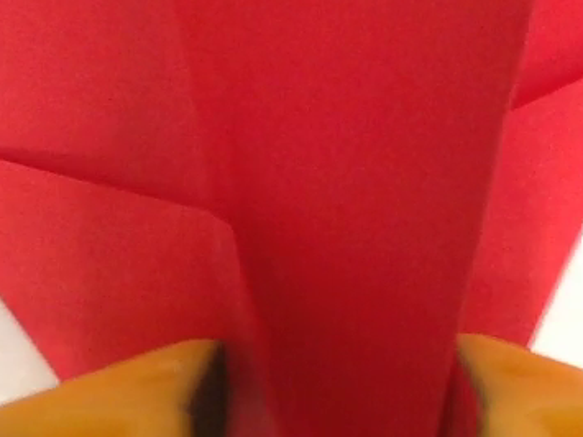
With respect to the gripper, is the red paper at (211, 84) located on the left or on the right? left
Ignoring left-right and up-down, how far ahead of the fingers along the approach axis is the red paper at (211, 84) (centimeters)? 1.8 centimetres
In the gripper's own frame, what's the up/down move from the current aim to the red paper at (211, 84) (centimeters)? up: 3.7 centimetres
